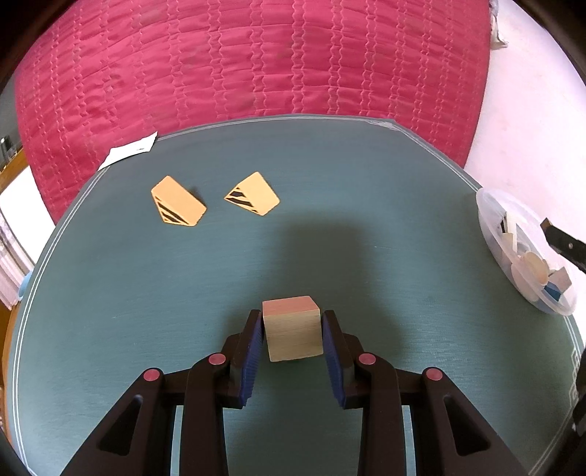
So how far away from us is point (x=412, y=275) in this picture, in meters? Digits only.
0.176
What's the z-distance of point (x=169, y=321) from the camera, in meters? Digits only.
0.145
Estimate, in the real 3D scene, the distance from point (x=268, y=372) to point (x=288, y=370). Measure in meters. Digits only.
0.013
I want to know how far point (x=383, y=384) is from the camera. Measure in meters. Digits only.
0.063
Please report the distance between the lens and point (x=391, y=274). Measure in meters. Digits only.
0.177
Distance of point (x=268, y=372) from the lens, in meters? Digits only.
0.127
